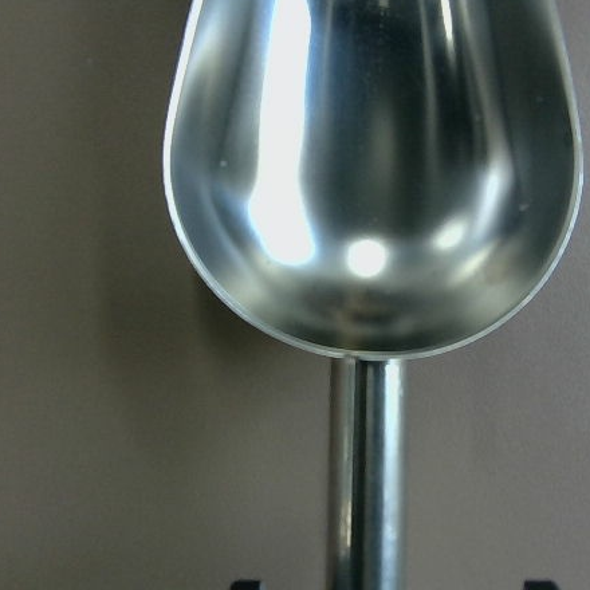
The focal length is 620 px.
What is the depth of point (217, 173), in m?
0.152
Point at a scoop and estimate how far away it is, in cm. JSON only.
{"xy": [373, 140], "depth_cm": 16.3}
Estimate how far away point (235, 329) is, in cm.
18.6
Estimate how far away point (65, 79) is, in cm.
18.0
